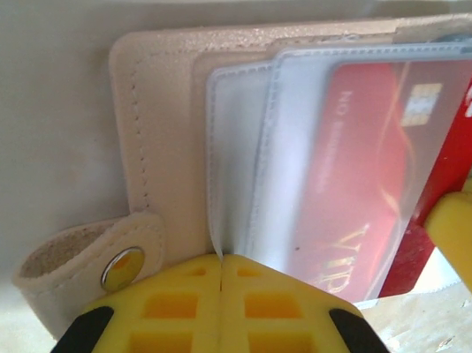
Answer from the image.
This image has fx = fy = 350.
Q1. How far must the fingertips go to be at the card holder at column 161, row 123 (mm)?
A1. 48 millimetres

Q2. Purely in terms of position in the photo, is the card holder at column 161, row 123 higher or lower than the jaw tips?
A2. higher

